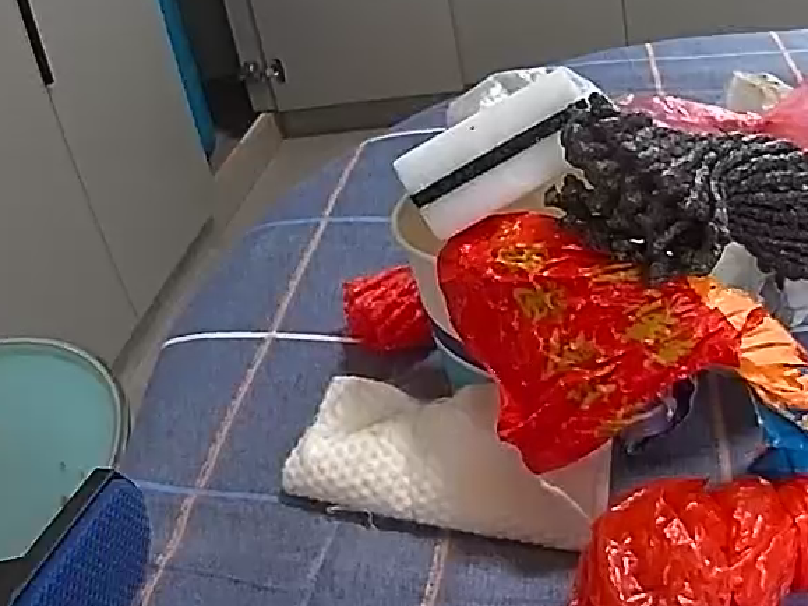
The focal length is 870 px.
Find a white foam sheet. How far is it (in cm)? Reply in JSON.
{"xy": [417, 464], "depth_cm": 26.0}
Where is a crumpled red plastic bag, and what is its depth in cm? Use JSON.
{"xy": [697, 596], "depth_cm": 18.2}
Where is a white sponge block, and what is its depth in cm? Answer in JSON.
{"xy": [487, 157], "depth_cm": 24.0}
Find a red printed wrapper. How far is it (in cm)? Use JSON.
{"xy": [585, 338], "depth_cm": 22.1}
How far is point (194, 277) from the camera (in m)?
1.519
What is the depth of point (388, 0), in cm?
184.1
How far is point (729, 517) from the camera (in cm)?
19.9
